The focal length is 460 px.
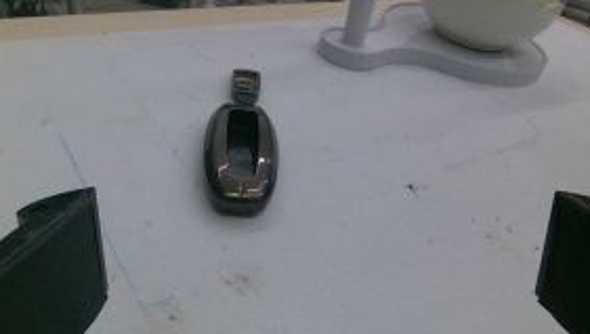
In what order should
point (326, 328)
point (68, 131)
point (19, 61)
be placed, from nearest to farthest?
point (326, 328) < point (68, 131) < point (19, 61)

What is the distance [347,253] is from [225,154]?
8.1 centimetres

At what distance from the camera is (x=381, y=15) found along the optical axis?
490 millimetres

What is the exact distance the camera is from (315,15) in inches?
20.24

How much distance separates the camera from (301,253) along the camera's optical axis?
215 millimetres

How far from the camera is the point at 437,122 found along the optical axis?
354mm

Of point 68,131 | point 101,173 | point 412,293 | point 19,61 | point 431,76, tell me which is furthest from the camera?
point 431,76

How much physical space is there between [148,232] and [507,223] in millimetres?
199

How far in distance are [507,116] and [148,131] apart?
29.0 cm

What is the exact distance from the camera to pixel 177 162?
25.3cm

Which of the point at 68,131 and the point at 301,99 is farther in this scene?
the point at 301,99

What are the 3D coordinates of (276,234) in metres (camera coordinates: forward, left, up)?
(0.222, 0.010, -0.033)

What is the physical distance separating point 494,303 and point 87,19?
1.261ft

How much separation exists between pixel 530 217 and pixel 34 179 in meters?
0.277

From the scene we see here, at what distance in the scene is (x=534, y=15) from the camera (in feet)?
1.326

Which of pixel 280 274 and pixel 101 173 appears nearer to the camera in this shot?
pixel 280 274

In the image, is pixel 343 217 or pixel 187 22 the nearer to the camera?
pixel 343 217

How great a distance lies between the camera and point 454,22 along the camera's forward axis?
0.431 metres

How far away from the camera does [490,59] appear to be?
447 mm

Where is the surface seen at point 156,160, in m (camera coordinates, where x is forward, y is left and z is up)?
(0.251, 0.078, 0.003)

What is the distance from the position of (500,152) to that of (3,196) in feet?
1.034

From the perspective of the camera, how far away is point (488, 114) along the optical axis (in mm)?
385

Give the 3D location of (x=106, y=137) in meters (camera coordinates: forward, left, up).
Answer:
(0.259, 0.110, 0.017)
